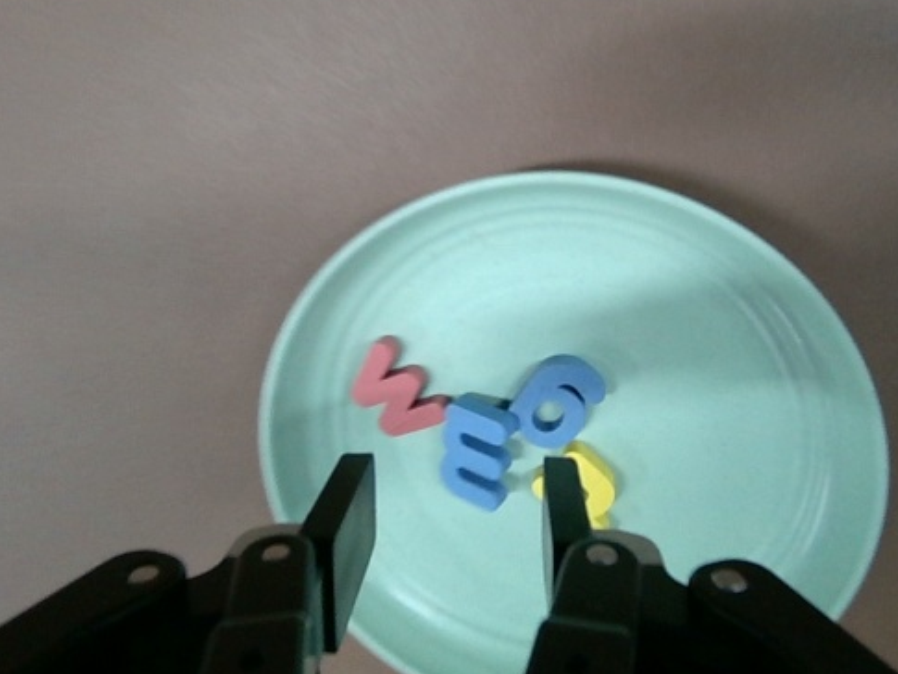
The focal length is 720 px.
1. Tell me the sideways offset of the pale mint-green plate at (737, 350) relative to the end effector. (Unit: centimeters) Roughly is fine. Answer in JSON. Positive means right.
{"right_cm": 9}
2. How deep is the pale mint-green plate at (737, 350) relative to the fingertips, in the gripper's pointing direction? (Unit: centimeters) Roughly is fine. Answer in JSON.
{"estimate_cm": 7}
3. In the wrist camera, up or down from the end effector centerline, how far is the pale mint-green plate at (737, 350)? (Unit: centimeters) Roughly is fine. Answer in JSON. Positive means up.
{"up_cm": 2}
